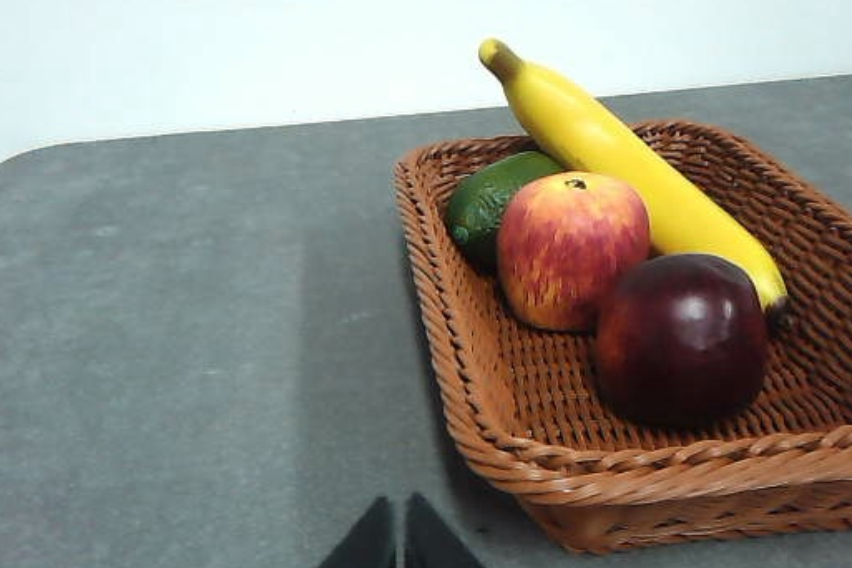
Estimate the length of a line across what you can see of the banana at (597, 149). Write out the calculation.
True span ≈ 18.9 cm
Endpoints: (480, 47), (774, 303)
Span in pixels = √((774 − 480)² + (303 − 47)²) = 390 px
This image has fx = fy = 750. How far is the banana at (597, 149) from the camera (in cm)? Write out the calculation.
Depth = focal length × true span ÷ span in pixels = 750 × 18.9 ÷ 390 = 36.3 cm
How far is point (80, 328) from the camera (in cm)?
41.2
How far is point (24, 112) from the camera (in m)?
0.672
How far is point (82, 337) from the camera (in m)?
0.403
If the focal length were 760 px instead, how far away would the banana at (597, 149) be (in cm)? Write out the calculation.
Depth = focal length × true span ÷ span in pixels = 760 × 18.9 ÷ 390 = 36.8 cm
